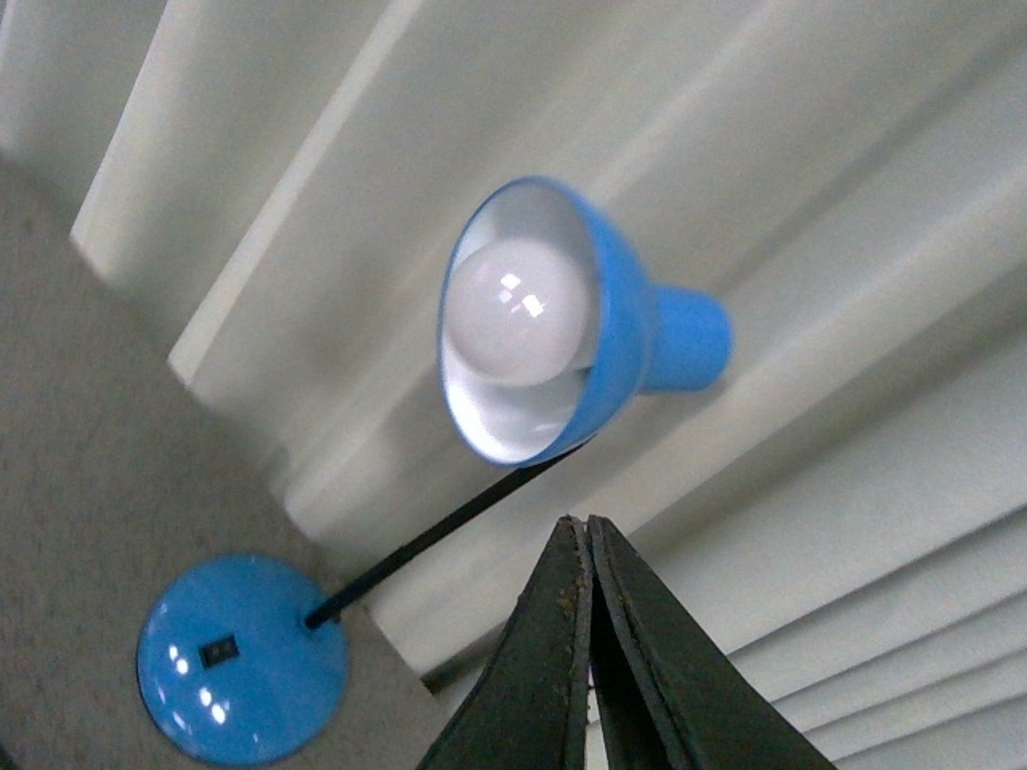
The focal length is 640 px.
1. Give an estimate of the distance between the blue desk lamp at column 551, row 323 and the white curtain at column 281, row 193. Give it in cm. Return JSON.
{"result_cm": 28.0}
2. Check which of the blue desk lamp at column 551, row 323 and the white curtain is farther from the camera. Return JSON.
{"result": "white curtain"}
